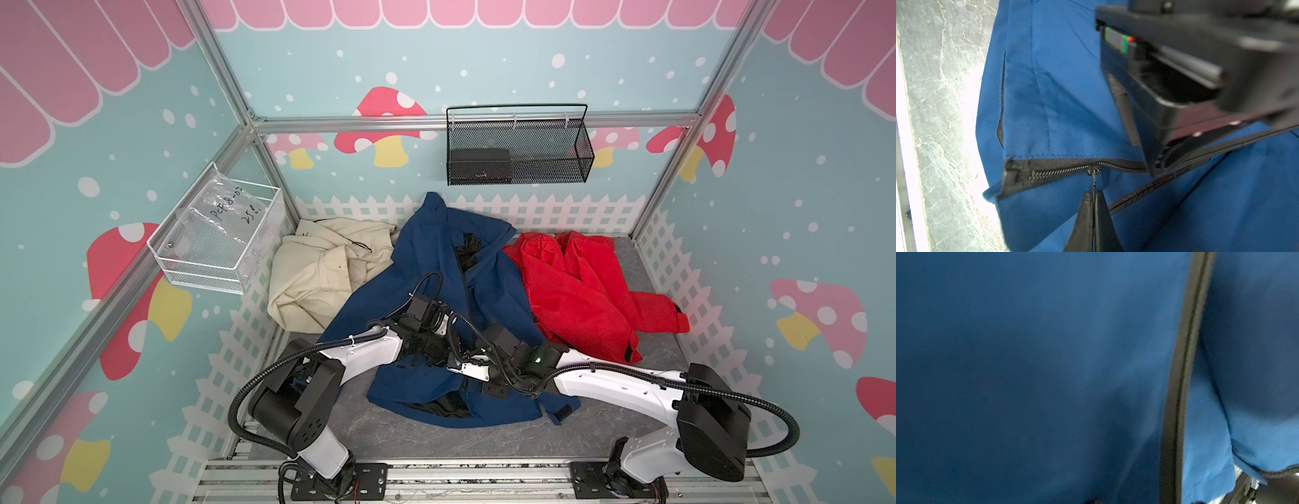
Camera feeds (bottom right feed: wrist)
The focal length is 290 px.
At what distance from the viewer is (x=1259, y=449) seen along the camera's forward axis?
0.241 meters

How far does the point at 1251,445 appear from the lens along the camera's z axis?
24.0cm

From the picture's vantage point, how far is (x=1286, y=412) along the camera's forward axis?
0.671 ft

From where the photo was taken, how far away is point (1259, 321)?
0.504ft

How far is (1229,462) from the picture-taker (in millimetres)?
249

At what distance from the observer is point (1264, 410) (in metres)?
0.205

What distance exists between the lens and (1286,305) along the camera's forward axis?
145 millimetres

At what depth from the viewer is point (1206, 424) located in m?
0.213

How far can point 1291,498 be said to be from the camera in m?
0.376
